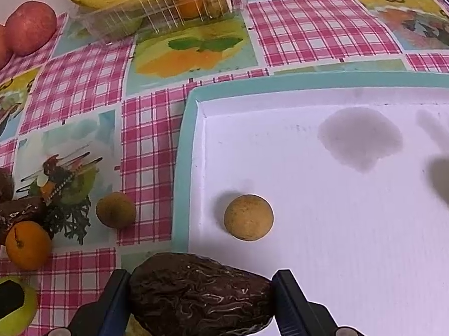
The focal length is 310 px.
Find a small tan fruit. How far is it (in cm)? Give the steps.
Pixel: (247, 217)
Edges: (226, 206), (271, 228)
Span in the image = sqrt((271 - 226)^2 + (228 - 206)^2) = 50 px
Physical span: about 2.7 cm
Distance from the camera = focal length * physical span / span in the image = 310 * 2.7 / 50 = 16.7 cm
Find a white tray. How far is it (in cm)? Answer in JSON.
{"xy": [368, 271], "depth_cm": 15.2}
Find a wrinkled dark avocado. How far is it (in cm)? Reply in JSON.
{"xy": [201, 307], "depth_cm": 10.1}
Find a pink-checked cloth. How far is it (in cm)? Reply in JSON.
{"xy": [307, 18], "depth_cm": 24.2}
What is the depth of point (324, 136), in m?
0.190
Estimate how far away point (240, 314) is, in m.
0.102
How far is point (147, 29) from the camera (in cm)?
28.3
